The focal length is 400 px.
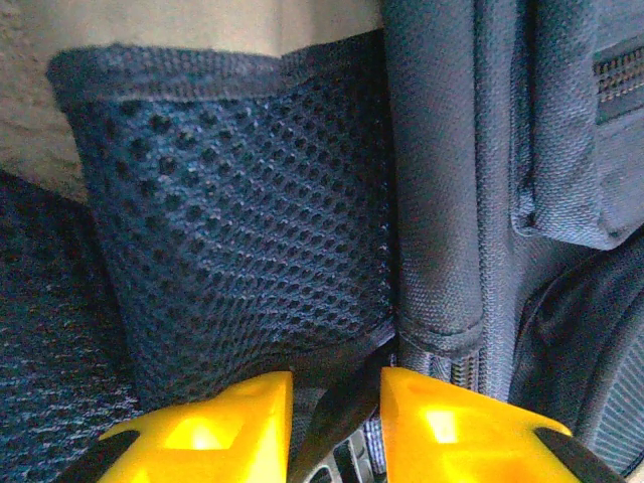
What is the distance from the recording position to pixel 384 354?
0.098 metres

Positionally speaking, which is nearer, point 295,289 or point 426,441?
point 426,441

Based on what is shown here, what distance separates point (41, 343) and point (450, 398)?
0.259ft

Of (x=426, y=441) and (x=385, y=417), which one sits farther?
(x=385, y=417)

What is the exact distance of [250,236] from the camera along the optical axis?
0.072 meters

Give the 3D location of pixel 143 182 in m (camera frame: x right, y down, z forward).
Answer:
(-0.026, -0.009, 0.057)

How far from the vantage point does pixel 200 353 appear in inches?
2.79

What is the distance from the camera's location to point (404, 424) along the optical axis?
0.221 ft

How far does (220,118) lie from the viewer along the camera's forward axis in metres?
0.061

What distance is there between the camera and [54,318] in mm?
76

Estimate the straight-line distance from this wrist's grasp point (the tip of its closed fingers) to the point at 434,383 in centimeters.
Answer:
2.6

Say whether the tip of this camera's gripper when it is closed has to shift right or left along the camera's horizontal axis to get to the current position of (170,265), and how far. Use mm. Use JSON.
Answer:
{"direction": "left", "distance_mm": 26}

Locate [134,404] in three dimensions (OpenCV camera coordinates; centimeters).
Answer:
(-3.9, 3.4, 8.2)

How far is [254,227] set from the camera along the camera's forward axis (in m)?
0.073

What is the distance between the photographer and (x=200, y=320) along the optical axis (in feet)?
0.226

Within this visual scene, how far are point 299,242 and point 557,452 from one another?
5.4cm

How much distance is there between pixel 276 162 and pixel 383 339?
52 millimetres

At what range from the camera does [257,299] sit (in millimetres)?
78

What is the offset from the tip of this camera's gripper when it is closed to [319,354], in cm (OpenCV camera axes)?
(-0.2, -0.9, -0.2)

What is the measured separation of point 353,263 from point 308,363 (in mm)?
25

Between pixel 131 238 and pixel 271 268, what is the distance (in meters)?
0.027

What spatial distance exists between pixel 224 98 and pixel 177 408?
5.5 centimetres

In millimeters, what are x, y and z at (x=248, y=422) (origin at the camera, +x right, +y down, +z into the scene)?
(-12, 31, 67)
